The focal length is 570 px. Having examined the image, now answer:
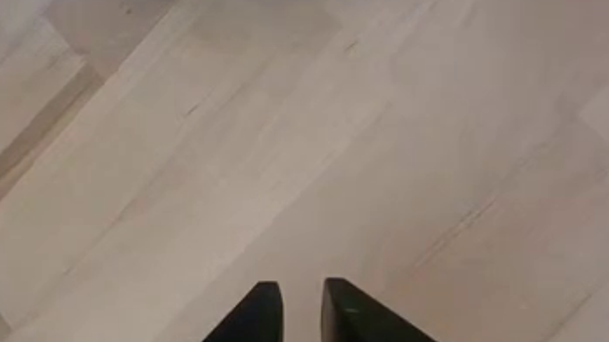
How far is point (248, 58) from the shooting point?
22.7cm

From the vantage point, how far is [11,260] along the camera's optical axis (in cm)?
23.5

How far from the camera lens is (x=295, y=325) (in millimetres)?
209

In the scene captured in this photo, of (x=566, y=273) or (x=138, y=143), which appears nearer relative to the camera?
(x=566, y=273)

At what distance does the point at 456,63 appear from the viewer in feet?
0.695

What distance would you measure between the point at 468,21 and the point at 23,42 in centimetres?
18.9

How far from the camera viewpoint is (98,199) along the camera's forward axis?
0.757 ft

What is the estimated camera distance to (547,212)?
0.655ft

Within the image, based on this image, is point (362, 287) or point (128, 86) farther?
point (128, 86)

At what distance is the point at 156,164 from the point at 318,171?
67mm

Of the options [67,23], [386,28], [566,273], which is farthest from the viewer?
[67,23]

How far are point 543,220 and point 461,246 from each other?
2.8 centimetres

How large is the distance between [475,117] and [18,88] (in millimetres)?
194

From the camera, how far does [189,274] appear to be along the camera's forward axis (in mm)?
219

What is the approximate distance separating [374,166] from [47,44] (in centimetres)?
15.4

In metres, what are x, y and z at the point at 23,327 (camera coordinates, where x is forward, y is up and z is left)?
(0.229, -0.068, 0.123)

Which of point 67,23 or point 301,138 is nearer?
point 301,138

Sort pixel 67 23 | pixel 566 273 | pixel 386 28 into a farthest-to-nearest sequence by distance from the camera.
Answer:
pixel 67 23
pixel 386 28
pixel 566 273

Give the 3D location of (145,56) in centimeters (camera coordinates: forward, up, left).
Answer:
(23.5, 4.8, 6.7)

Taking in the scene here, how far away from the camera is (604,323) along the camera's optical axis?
19.2 cm

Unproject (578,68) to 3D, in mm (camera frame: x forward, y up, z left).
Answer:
(205, 34, -91)

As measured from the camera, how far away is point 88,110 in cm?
23.7

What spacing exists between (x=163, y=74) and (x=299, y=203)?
0.079 metres
